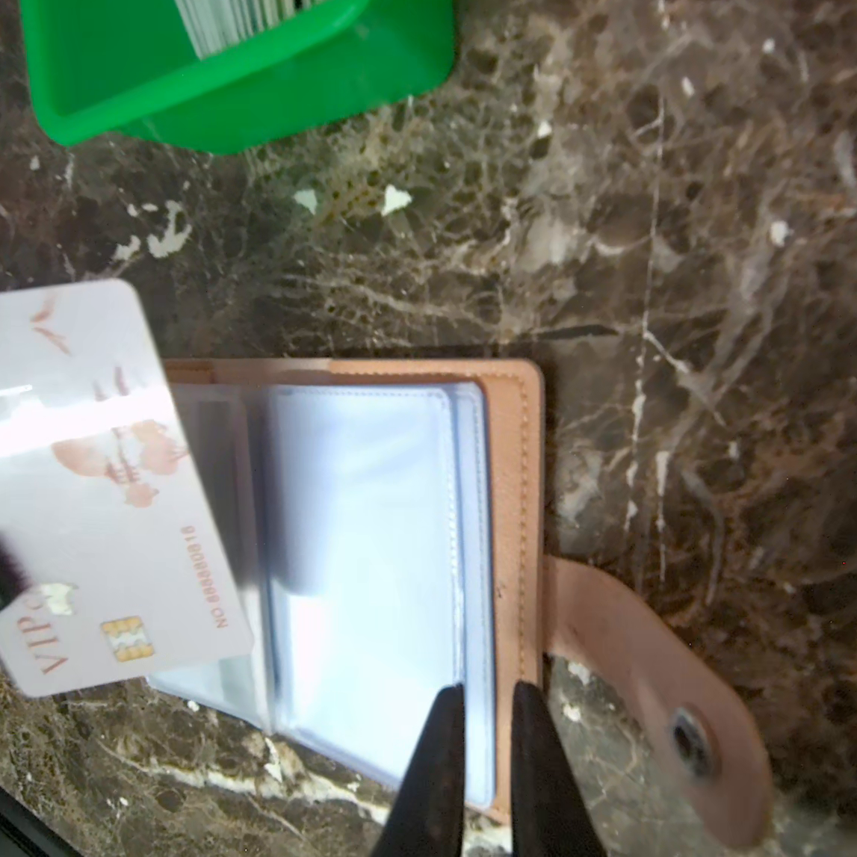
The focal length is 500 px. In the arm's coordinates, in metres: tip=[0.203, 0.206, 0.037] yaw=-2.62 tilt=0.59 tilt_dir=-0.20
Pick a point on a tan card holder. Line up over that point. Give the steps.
Tan card holder: at (565, 609)
Going straight down, the gripper lands at: (519, 659)
Offset right in the image ≈ 0.009 m
Offset up in the image ≈ 0.011 m
Image right, in the arm's axes = (cos(yaw), sin(yaw)) = (cos(-2.62), sin(-2.62)) = (-0.867, -0.498)
Image up, in the arm's axes = (-sin(yaw), cos(yaw)) = (0.498, -0.867)
Move = offset right × image right + offset up × image up = 0.009 × (-0.867, -0.498) + 0.011 × (0.498, -0.867) = (-0.002, -0.014) m
Target = tip + move = (0.203, 0.206) + (-0.002, -0.014) = (0.201, 0.192) m
Length of the move = √((-0.002)² + (-0.014)²) = 0.014 m
Already lined up (within 0.02 m)? 0.014 < 0.02, so yes
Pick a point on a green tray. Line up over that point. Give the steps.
Green tray: at (362, 51)
Going straight down, the gripper lands at: (519, 659)
Offset right in the image ≈ -0.023 m
Offset up in the image ≈ 0.115 m
Image right, in the arm's axes = (cos(yaw), sin(yaw)) = (cos(-2.62), sin(-2.62)) = (-0.867, -0.498)
Image up, in the arm's axes = (-sin(yaw), cos(yaw)) = (0.498, -0.867)
Move = offset right × image right + offset up × image up = -0.023 × (-0.867, -0.498) + 0.115 × (0.498, -0.867) = (0.077, -0.088) m
Target = tip + move = (0.203, 0.206) + (0.077, -0.088) = (0.280, 0.118) m
Length of the move = √(0.077² + (-0.088)²) = 0.117 m
Already lined up (within 0.02 m)? 0.117 ≥ 0.02, so no
